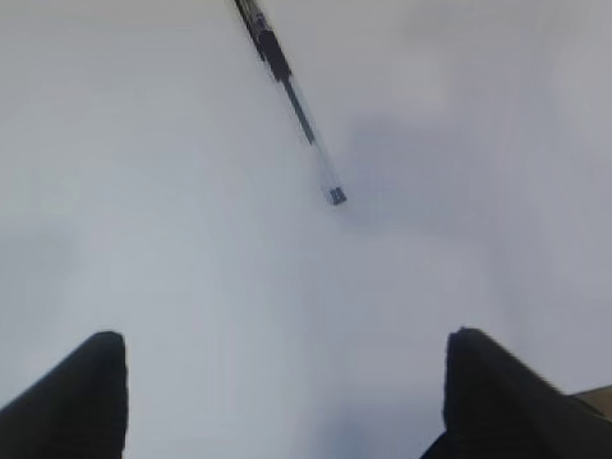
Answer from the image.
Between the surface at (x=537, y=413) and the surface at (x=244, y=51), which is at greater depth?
The surface at (x=244, y=51).
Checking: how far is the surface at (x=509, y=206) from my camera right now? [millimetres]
380 mm.
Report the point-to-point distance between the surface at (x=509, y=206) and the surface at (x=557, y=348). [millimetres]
85 mm.
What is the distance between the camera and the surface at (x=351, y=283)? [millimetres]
363 mm.
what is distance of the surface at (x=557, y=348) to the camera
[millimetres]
369 mm.
